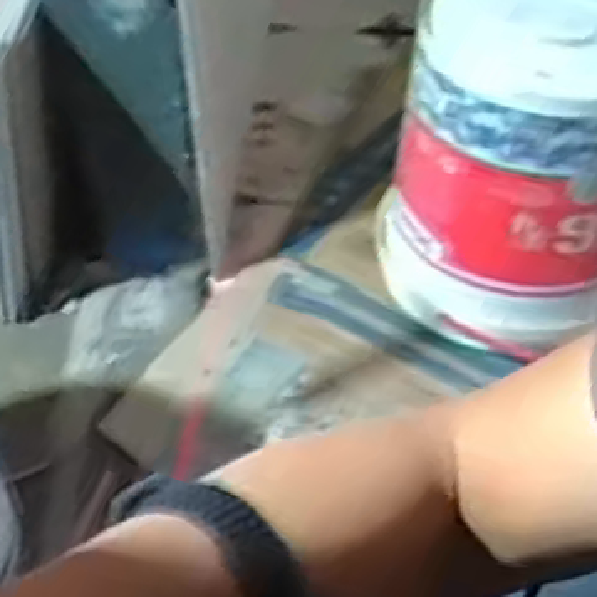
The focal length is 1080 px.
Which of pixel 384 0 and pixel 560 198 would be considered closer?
pixel 560 198

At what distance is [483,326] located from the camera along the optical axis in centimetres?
117.4

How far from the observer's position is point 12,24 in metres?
1.046

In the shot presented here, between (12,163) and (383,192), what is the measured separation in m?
0.440

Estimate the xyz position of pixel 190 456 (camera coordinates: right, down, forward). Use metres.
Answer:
(-0.114, 0.168, 1.130)

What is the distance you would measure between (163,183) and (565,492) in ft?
2.976

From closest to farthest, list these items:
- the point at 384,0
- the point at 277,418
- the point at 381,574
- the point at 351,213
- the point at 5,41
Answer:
the point at 381,574 < the point at 5,41 < the point at 277,418 < the point at 351,213 < the point at 384,0

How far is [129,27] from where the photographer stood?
1.062 m

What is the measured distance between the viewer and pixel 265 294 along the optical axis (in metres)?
1.260

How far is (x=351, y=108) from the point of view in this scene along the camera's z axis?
157.1 centimetres

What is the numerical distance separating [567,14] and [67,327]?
0.642 meters

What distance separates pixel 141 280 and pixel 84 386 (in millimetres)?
172

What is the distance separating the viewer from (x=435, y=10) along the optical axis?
3.725 feet

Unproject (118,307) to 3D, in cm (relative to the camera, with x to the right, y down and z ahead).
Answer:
(-21.1, 1.1, 125.6)

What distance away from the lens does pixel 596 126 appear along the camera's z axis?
1018 mm

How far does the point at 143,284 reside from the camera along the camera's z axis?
1278 mm

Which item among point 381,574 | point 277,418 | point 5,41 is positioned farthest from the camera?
point 277,418

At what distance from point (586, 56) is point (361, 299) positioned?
0.347 metres

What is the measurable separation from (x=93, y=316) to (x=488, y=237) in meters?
0.461

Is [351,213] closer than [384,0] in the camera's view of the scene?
Yes

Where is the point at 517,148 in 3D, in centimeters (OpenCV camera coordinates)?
(20.6, -14.1, 104.7)

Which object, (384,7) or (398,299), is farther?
(384,7)

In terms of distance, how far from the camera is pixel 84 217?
1.220 meters
